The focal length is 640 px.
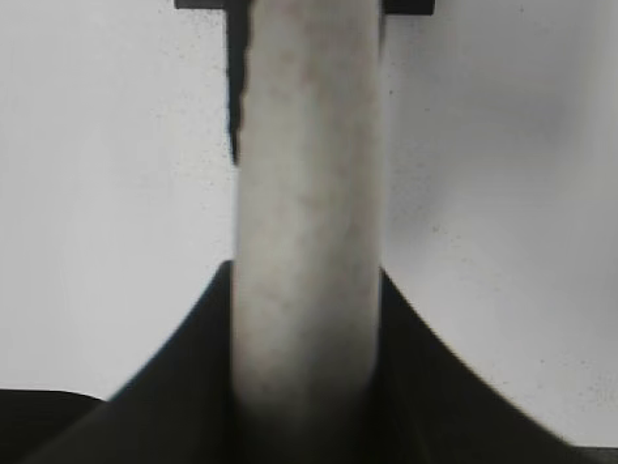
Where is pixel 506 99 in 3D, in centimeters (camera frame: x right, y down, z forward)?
(6.6, -4.4, 21.2)

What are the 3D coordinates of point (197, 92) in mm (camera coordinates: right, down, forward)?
(-37, -47, 211)

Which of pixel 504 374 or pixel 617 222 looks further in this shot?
pixel 504 374

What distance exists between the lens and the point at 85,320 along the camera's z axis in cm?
26.3

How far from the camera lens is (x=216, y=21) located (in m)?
0.198

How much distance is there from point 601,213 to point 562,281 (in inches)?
1.25

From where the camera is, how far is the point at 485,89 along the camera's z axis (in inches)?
8.28

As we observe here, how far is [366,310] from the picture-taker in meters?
0.077

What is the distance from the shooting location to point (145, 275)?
25.1cm

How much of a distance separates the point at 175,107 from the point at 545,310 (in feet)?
0.536

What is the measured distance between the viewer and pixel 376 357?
0.279 feet

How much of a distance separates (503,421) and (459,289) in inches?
7.34

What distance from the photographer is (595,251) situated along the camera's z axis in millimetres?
245

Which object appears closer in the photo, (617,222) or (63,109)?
(63,109)

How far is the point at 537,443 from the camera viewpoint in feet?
0.223

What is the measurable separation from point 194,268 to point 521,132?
0.428ft

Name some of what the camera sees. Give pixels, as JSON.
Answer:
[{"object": "handle", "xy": [309, 123]}]

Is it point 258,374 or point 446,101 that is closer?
point 258,374
